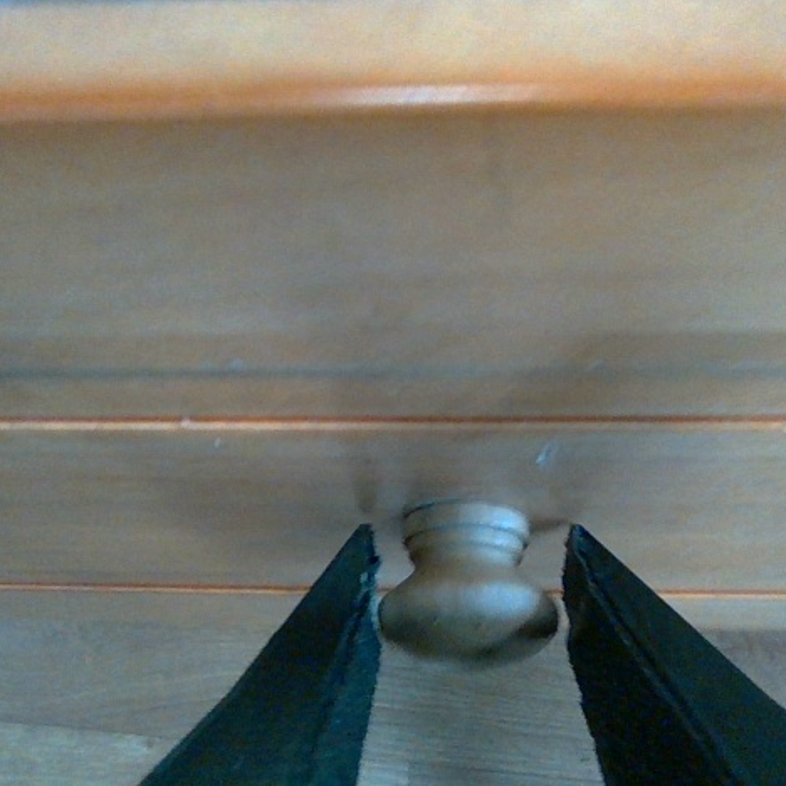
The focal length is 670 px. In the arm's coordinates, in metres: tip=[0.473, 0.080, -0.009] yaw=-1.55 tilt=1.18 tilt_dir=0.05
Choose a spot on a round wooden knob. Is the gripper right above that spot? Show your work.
Round wooden knob: pixel (469, 597)
Going straight down, the gripper lands at: (454, 541)
Error right in the picture ~ 0.001 m
Error up in the picture ~ -0.013 m
Picture right, in the arm's axes = (cos(yaw), sin(yaw)) = (cos(-1.55), sin(-1.55)) = (0.021, -1.000)
Picture up, in the arm's axes = (-sin(yaw), cos(yaw)) = (1.000, 0.021)
Move = error right * picture right + error up * picture up = 0.001 * (0.021, -1.000) + (-0.013) * (1.000, 0.021) = (-0.013, -0.001) m
Goal = tip + move = (0.473, 0.080) + (-0.013, -0.001) = (0.460, 0.079) m
Length of the move = sqrt((-0.013)**2 + (-0.001)**2) = 0.013 m
Lined up (within 0.02 m)? 0.013 < 0.02, so yes
